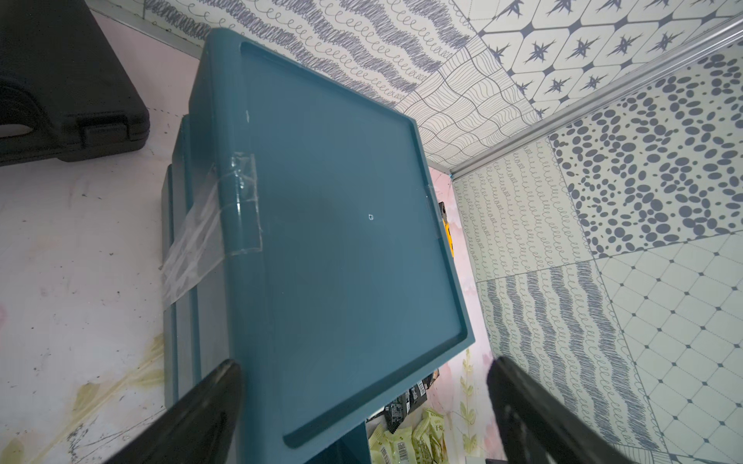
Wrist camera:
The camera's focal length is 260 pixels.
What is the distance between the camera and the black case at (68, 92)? 21.5 centimetres.
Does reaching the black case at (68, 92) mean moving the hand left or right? Left.
